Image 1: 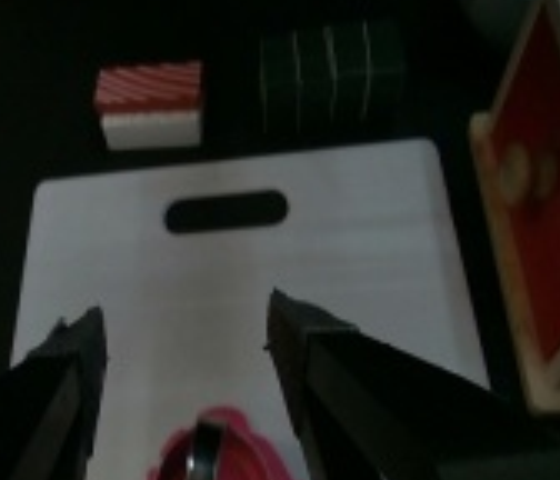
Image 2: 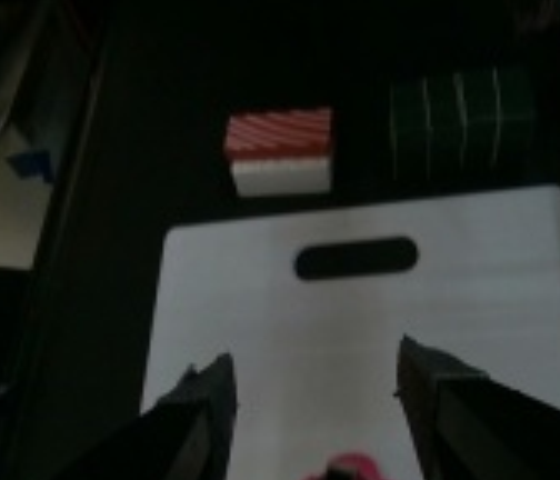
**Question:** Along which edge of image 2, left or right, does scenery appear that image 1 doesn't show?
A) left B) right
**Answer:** A)

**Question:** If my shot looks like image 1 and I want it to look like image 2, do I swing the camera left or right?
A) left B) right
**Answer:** A)

